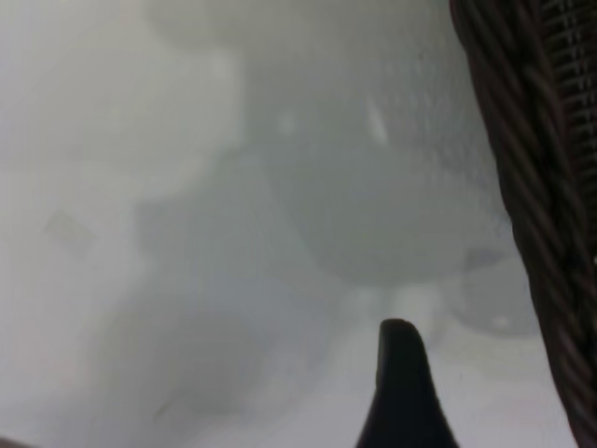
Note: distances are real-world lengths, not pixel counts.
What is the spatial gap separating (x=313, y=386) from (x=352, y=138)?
0.111 metres

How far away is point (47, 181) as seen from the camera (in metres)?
0.226

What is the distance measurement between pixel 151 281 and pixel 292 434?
3.71 inches

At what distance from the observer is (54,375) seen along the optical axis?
0.245 meters

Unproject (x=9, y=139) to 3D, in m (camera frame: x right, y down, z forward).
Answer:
(-0.113, -0.035, 0.222)

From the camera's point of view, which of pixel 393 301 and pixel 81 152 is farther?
pixel 393 301

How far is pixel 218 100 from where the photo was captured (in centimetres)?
22.4

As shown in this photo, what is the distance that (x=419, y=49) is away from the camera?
22.5 centimetres

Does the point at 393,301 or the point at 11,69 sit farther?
the point at 393,301

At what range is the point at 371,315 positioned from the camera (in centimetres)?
24.9

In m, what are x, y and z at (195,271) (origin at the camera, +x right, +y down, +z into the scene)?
(-0.046, 0.017, 0.239)

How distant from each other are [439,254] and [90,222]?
14.5cm

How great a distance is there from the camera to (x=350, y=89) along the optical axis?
0.743ft

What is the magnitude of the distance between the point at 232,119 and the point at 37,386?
14.1 centimetres

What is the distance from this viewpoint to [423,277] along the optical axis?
0.247m

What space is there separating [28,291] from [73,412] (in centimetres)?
5.7

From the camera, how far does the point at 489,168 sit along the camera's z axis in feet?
0.779

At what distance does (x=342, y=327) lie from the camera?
0.818 feet

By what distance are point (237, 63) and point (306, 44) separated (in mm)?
28

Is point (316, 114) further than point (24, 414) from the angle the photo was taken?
No

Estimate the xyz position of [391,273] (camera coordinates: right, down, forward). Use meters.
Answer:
(0.037, 0.019, 0.245)
